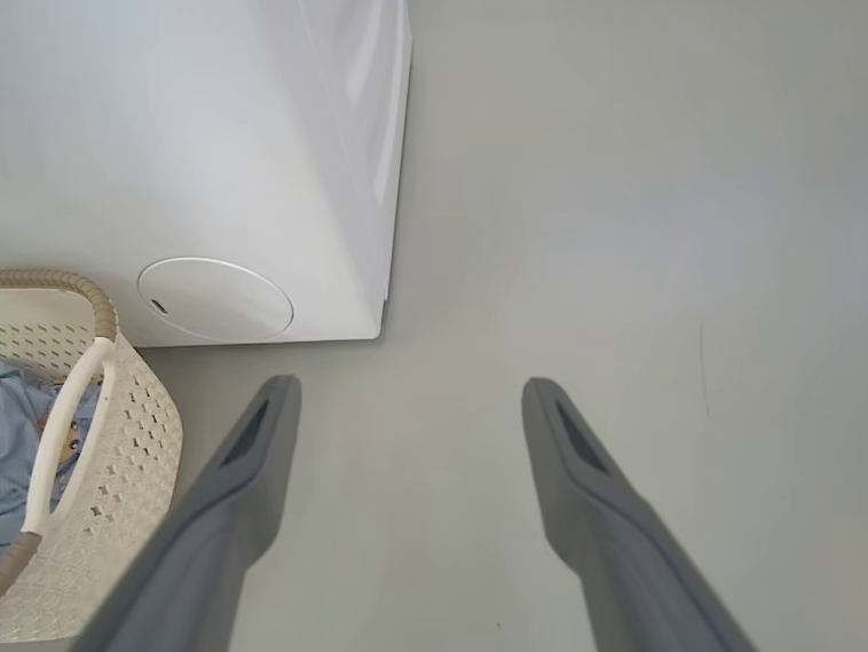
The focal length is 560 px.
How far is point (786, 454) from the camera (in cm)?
34.8
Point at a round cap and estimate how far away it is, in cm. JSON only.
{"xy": [214, 297], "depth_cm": 39.1}
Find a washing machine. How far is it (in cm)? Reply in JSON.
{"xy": [141, 84], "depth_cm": 25.0}
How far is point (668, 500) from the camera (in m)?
0.35
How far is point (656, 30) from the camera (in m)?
0.61
